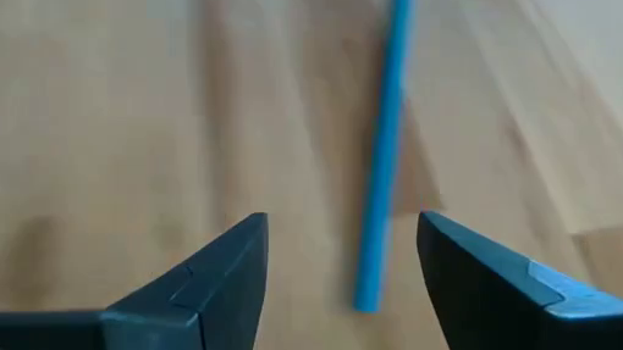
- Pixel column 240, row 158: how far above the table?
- 0.000m
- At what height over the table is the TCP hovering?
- 0.038m
